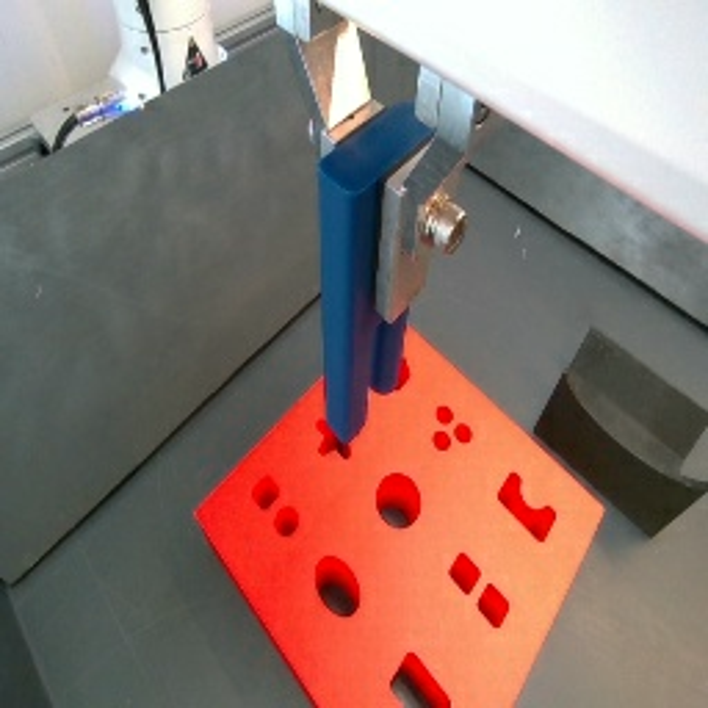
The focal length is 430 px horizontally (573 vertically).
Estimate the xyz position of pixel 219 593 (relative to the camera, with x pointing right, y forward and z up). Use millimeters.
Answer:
(-103, 352, -145)

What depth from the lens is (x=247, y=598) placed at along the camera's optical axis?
307mm

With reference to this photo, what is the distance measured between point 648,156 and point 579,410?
13.94 inches

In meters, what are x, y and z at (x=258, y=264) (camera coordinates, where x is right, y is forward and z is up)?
(-0.092, 0.457, 0.073)

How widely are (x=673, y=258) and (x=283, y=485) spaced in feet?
1.60

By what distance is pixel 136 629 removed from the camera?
0.34 m

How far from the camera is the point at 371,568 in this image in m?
0.32

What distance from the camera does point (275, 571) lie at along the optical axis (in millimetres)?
314

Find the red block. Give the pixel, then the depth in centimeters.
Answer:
(416, 557), 31.9 centimeters

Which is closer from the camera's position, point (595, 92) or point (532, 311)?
point (595, 92)

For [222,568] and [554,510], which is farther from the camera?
[222,568]

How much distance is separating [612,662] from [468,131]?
36.4 cm

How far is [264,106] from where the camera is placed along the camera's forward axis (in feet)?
1.50

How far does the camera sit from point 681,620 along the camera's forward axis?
1.139 ft

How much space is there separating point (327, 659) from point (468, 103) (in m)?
0.28

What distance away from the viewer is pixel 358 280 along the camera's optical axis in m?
0.14

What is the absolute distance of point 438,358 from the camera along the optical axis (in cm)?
40.6

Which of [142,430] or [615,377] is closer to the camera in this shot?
[142,430]
